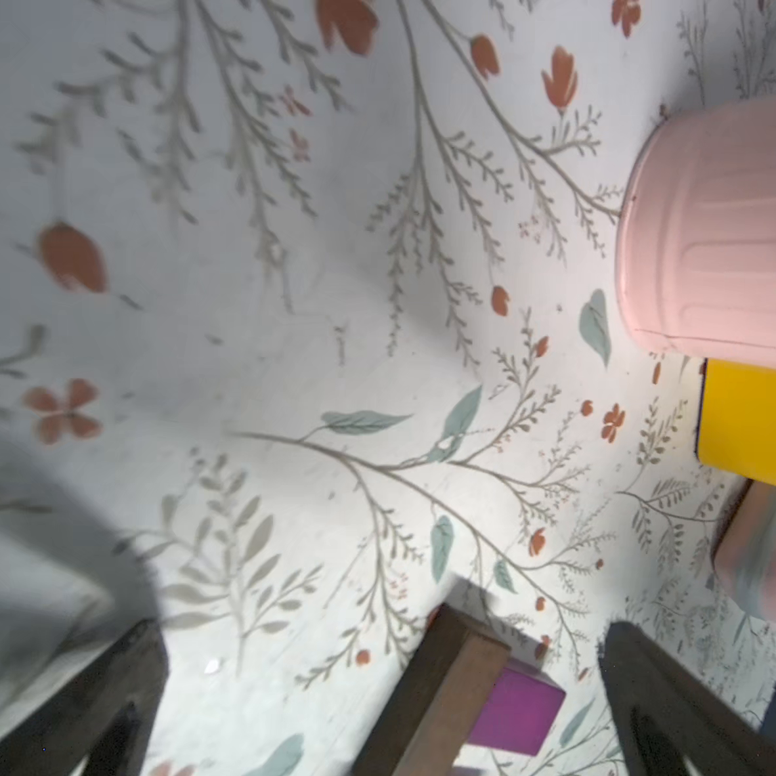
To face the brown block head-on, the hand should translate 0.017 m to the right and 0.055 m down.
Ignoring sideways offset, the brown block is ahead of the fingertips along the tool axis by 0.026 m.
